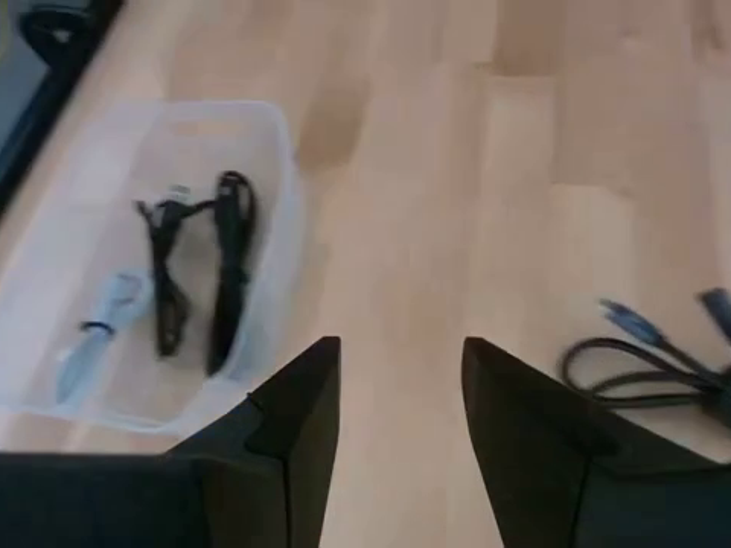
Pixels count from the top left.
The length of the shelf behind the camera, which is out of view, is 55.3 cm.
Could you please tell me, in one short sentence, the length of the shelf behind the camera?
The shelf behind the camera is 55.3 cm long.

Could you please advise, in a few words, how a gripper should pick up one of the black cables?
Gently, around its bundled middle.

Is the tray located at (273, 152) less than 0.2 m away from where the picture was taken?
No.

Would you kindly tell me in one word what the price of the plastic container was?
Unknown

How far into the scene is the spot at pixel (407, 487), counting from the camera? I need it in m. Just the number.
0.26

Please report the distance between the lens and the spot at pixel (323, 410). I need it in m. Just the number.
0.09

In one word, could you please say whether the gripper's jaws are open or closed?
Open

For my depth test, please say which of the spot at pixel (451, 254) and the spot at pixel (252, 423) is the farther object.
spot at pixel (451, 254)

